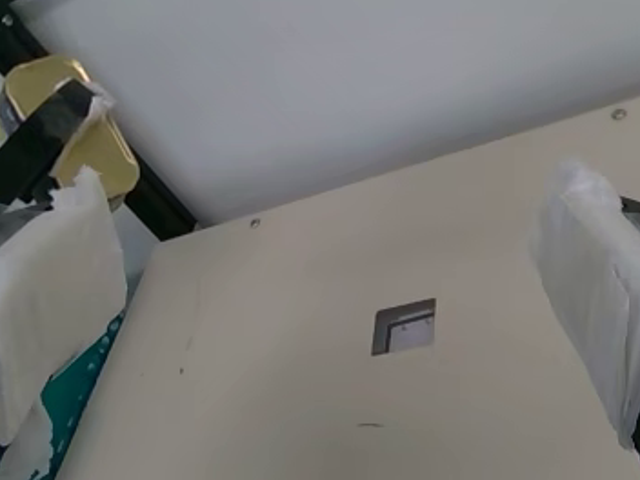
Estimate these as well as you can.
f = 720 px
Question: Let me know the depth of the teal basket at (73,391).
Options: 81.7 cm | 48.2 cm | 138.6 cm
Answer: 81.7 cm

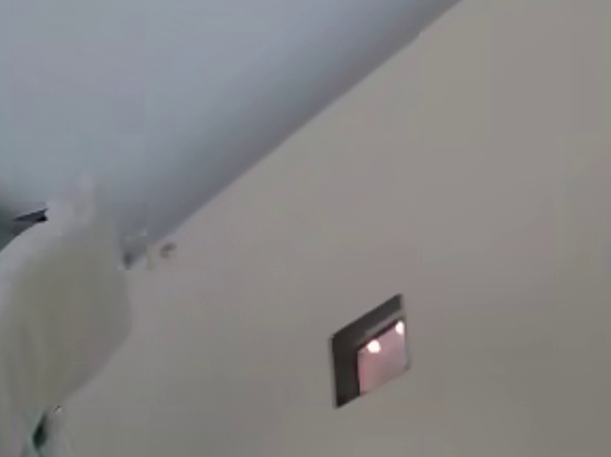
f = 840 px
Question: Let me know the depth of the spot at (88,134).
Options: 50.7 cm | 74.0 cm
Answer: 74.0 cm

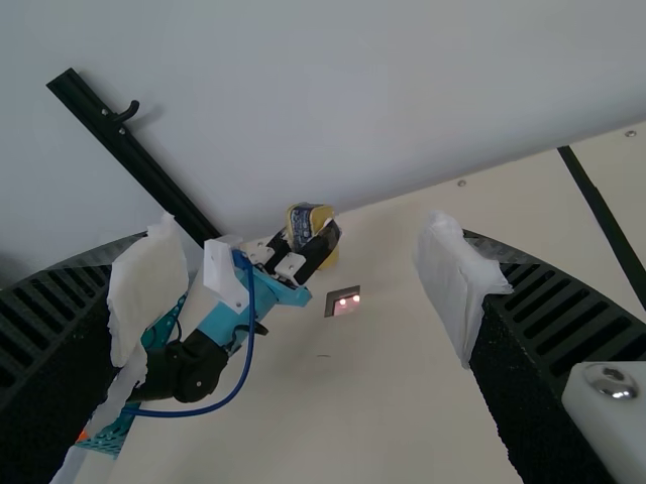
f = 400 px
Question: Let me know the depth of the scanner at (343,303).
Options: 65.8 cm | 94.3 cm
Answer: 65.8 cm

